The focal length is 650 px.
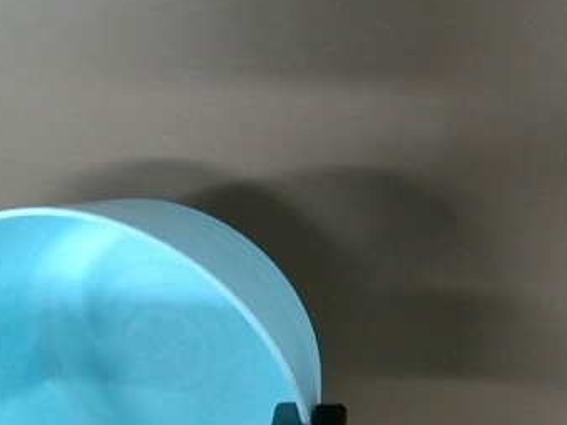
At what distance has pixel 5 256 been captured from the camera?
189 mm

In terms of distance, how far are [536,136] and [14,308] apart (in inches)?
6.22

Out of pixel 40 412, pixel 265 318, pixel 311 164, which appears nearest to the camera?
pixel 265 318

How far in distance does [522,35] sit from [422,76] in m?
0.03

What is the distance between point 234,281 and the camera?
149 mm

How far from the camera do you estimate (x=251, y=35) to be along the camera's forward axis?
17.7 cm

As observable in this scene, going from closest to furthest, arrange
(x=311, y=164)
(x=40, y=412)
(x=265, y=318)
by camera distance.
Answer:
(x=265, y=318), (x=311, y=164), (x=40, y=412)

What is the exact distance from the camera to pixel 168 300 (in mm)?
205

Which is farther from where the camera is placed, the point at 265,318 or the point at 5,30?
the point at 5,30

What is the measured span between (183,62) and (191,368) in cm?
9.4

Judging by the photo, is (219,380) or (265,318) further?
(219,380)

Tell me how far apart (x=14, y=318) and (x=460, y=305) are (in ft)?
0.43

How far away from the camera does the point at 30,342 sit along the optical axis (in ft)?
0.69

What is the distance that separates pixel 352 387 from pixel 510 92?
0.352 feet

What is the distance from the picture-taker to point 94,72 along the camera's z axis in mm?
200

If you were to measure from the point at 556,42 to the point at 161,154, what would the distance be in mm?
118

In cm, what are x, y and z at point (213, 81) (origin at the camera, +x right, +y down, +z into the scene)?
(-1.9, -3.7, 18.7)

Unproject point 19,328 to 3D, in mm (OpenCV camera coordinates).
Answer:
(-79, 35, 205)

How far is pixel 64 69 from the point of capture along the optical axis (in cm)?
20.3

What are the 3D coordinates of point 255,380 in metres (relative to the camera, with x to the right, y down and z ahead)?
(-0.008, 0.052, 0.203)

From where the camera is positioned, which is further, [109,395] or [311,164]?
[109,395]

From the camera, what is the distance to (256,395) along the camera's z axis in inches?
8.04

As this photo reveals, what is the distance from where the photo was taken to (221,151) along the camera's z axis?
0.19m
